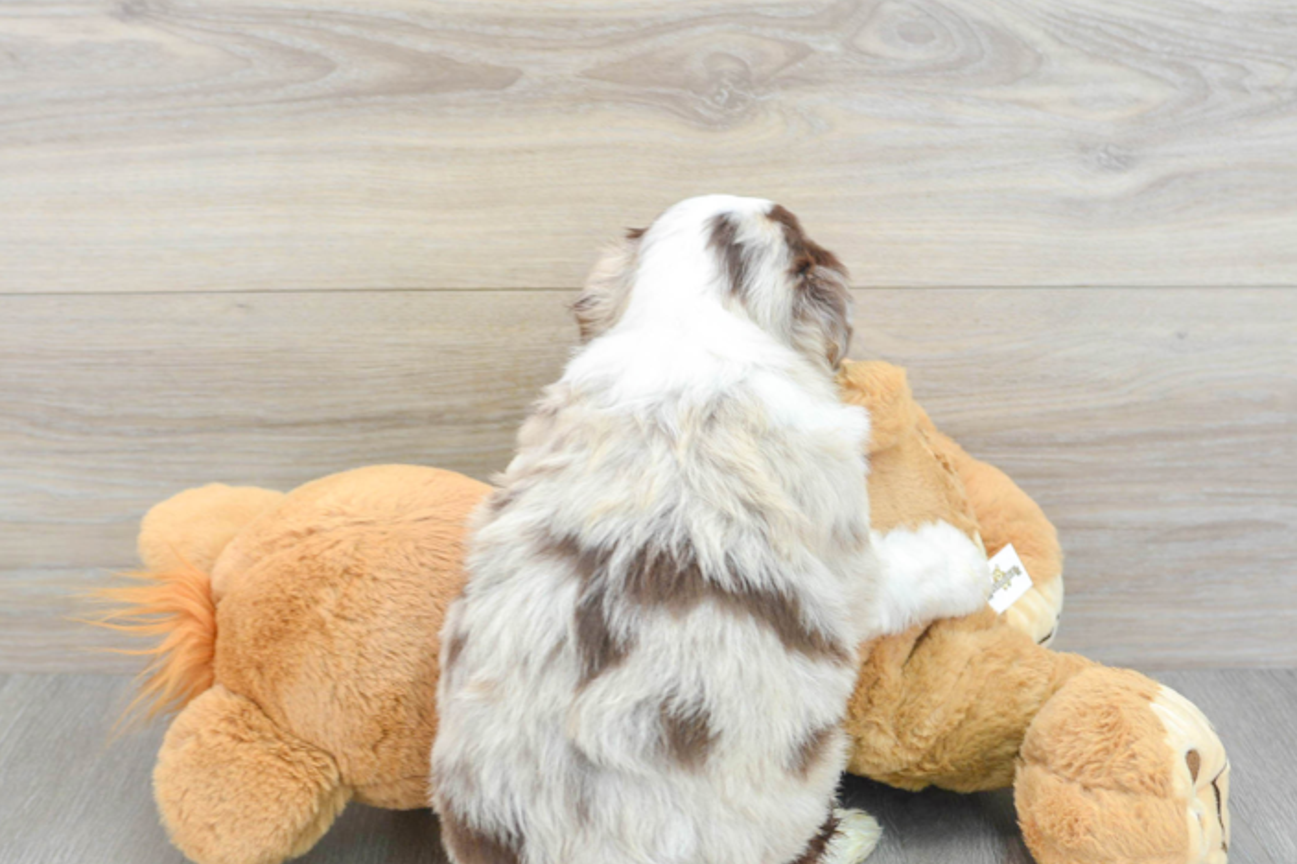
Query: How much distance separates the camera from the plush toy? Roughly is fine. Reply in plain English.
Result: Roughly 704 mm from the viewpoint.
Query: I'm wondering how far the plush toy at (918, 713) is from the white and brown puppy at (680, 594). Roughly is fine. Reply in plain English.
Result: approx 170 mm
